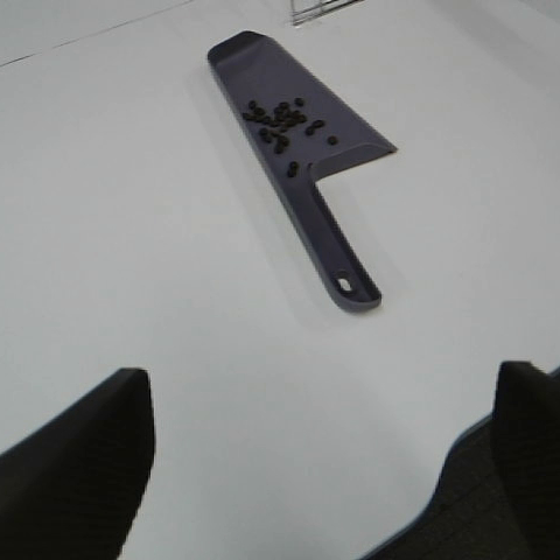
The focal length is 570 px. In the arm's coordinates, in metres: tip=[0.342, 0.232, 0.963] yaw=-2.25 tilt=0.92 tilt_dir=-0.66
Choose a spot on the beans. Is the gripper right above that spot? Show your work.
Beans: at (284, 121)
Where the gripper would land: (320, 537)
Gap right in the image ≈ -0.030 m
Gap up in the image ≈ 0.323 m
Image right, in the arm's axes = (cos(yaw), sin(yaw)) = (cos(-2.25), sin(-2.25)) = (-0.628, -0.778)
Image up, in the arm's axes = (-sin(yaw), cos(yaw)) = (0.778, -0.628)
Move = gap right × image right + gap up × image up = -0.030 × (-0.628, -0.778) + 0.323 × (0.778, -0.628) = (0.270, -0.180) m
Goal = tip + move = (0.342, 0.232) + (0.270, -0.180) = (0.612, 0.052) m
Length of the move = √(0.270² + (-0.180)²) = 0.324 m
Lined up (within 0.02 m)? 0.324 ≥ 0.02, so no
